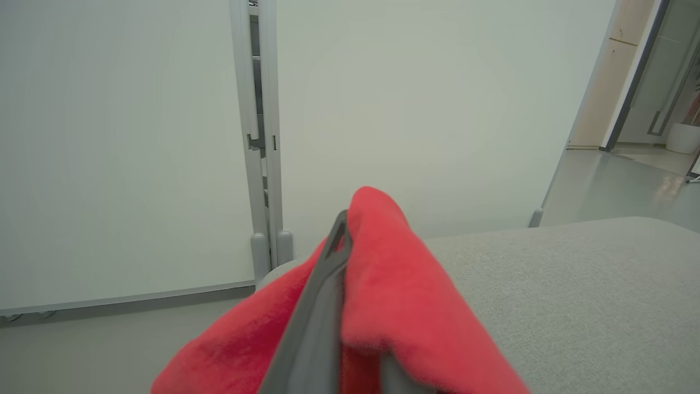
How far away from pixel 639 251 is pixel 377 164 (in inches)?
23.17

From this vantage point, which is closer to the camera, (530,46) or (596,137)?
(530,46)

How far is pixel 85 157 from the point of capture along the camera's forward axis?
545mm

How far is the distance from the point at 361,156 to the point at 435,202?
303 millimetres

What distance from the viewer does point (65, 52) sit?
1.534 ft

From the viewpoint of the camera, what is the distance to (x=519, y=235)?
1.852 ft

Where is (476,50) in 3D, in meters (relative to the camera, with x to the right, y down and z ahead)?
(0.325, -0.372, 0.679)

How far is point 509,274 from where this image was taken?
1.432 ft

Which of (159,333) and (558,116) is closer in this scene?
(159,333)

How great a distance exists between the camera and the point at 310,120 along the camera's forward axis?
2.112 ft

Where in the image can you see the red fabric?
[394,296]

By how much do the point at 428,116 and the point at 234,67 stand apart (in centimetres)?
48.5

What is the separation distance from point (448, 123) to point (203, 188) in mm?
660

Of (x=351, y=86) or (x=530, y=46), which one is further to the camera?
(x=530, y=46)

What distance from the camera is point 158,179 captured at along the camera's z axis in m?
0.605

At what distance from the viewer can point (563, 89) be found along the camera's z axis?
2.634 ft

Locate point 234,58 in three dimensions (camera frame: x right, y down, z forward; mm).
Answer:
(-238, -286, 553)

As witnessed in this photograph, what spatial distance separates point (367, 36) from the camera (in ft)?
1.973
